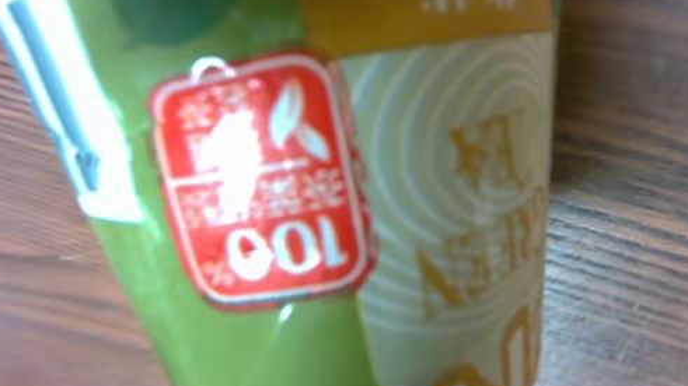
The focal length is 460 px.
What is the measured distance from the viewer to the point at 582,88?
90mm

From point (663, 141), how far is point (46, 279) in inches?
9.02

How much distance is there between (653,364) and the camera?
10.9 centimetres

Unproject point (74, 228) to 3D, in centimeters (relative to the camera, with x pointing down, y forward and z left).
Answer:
(1.4, 17.9, 10.1)

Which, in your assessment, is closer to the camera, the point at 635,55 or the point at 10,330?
the point at 635,55

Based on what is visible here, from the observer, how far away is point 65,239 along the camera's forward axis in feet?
0.606

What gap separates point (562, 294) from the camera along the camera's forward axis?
0.111 metres

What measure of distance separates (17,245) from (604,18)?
0.227 m

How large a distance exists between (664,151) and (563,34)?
0.032 m

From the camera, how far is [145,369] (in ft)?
0.671

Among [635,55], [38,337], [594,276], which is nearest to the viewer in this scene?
[635,55]

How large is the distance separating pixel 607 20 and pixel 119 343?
0.214m

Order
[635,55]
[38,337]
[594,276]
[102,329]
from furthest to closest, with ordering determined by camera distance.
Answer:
[38,337] → [102,329] → [594,276] → [635,55]

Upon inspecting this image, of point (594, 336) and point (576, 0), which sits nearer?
point (576, 0)

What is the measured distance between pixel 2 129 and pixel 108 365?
11.3cm

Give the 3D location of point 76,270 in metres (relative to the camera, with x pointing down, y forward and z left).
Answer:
(0.032, 0.192, 0.108)

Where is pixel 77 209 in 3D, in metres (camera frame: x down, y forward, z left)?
(0.006, 0.173, 0.097)

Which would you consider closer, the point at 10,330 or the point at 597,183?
the point at 597,183

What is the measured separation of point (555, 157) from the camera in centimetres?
9.8

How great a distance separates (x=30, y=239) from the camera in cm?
19.5

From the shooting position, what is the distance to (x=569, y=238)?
10.4 centimetres

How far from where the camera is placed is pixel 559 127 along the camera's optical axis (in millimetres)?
95

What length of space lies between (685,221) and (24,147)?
0.203 m
